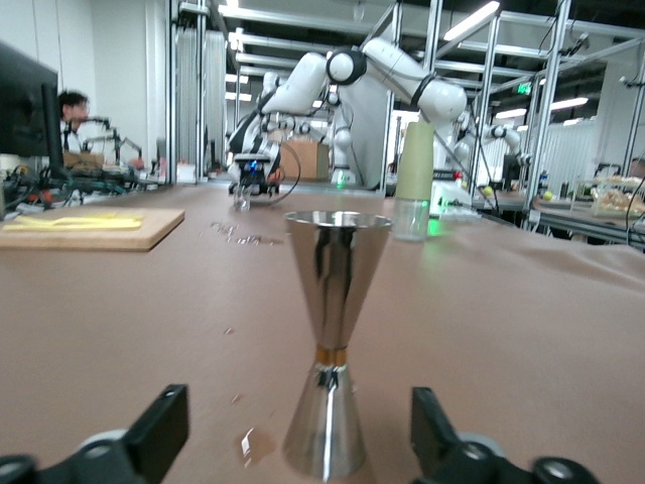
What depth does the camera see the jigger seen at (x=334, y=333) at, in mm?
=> Approximately 175mm.
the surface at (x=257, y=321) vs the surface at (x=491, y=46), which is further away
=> The surface at (x=491, y=46).
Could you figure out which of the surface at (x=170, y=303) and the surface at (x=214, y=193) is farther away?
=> The surface at (x=214, y=193).
